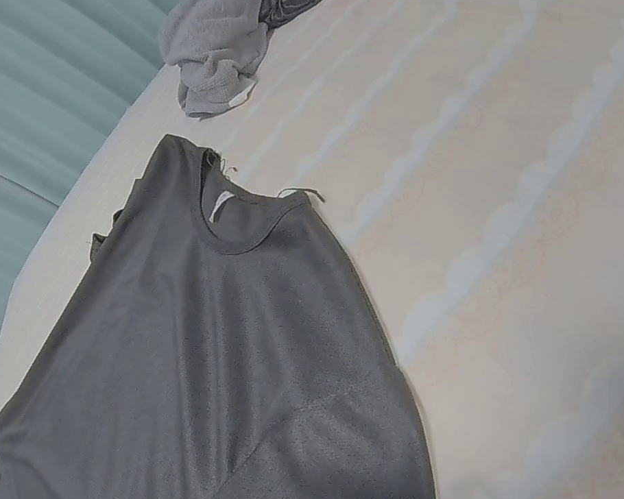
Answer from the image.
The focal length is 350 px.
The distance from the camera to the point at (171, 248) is 33 centimeters.
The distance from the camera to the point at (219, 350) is 22 centimeters.
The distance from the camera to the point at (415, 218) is 20 centimeters.
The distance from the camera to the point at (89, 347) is 34 centimeters.
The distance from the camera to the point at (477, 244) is 17 centimeters.
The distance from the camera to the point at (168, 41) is 48 centimeters.
